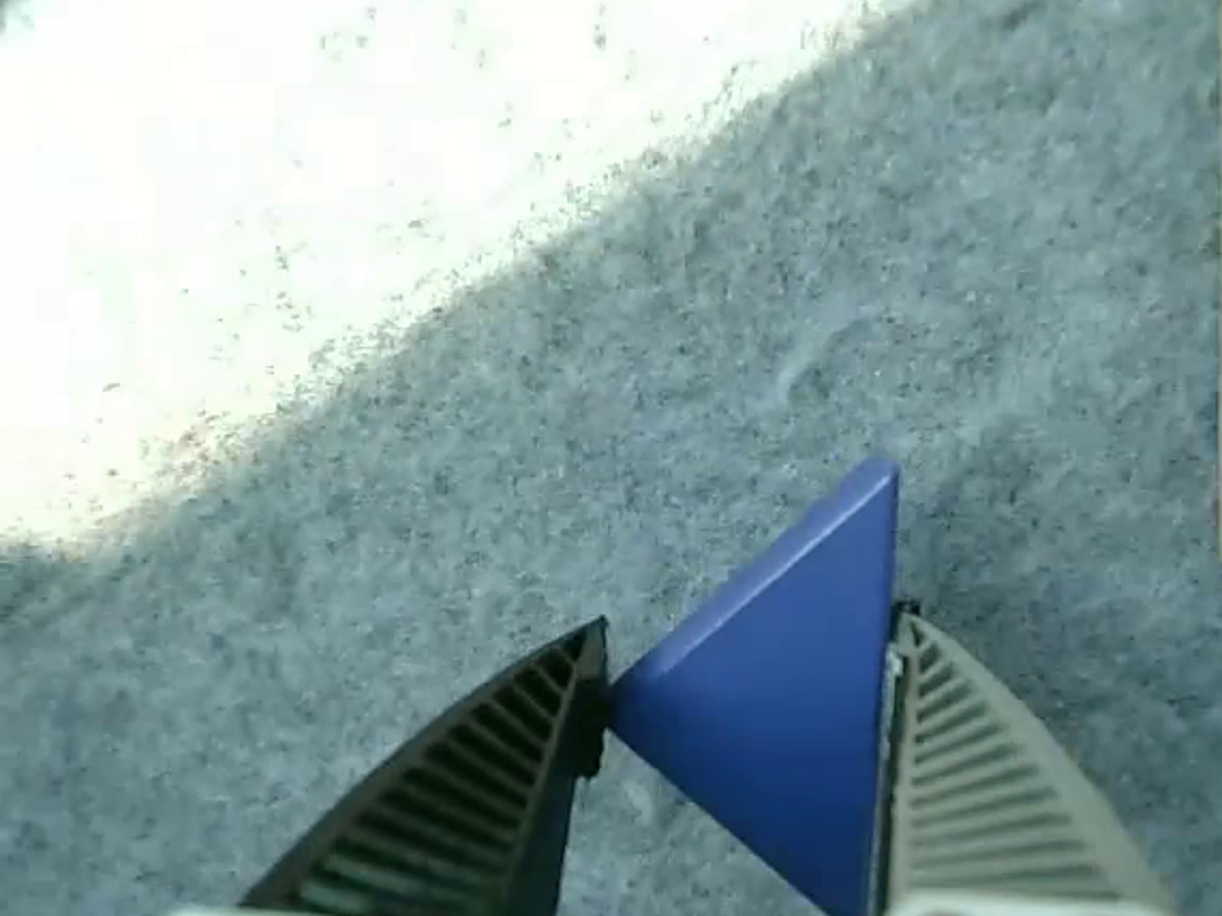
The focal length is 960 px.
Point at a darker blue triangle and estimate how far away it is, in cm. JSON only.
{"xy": [784, 698], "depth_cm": 12.3}
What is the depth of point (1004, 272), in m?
0.14
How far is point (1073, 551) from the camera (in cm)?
15.5
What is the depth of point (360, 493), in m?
0.16
